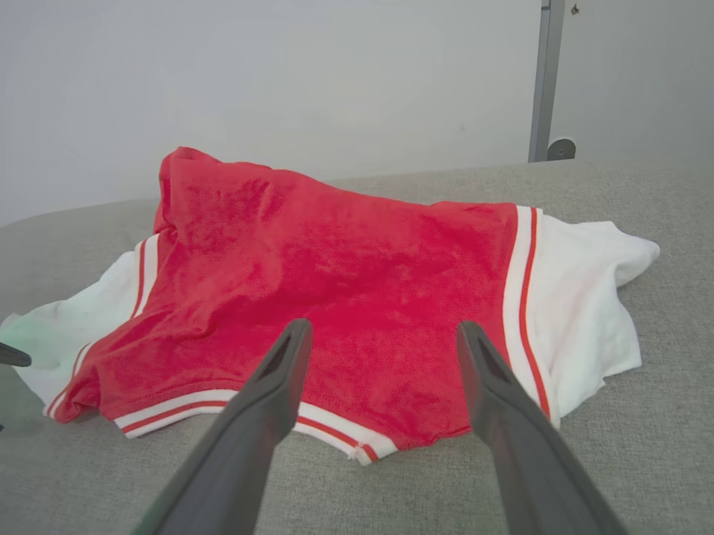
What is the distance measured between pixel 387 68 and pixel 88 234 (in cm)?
43.7

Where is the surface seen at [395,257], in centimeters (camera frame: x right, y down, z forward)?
(2.5, -0.6, 24.0)

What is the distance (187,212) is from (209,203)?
0.019 meters

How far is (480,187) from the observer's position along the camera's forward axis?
33.2 centimetres

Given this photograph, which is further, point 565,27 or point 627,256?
point 565,27

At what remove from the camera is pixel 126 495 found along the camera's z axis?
204 millimetres

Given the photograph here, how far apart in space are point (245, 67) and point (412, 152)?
288 millimetres

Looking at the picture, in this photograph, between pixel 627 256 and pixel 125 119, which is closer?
pixel 627 256

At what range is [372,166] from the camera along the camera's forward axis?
2.103 ft

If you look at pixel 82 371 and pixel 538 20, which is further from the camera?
pixel 538 20

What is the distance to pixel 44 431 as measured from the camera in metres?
0.245

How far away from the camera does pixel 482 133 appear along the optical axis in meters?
0.563

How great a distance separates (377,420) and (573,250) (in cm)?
16.1

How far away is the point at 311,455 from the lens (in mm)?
195

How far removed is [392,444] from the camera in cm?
17.6

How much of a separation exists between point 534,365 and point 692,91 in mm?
636

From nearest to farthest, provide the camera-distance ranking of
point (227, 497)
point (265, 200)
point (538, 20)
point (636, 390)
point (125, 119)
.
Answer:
point (227, 497) → point (636, 390) → point (265, 200) → point (538, 20) → point (125, 119)

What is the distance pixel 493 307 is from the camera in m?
0.218

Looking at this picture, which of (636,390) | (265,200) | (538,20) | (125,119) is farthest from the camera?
(125,119)

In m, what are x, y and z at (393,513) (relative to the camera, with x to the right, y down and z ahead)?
(0.017, 0.113, 0.167)

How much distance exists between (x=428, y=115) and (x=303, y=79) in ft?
0.644

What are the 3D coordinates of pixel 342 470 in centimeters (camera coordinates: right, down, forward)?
(-0.7, 10.3, 18.6)

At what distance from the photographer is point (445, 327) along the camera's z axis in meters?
0.218
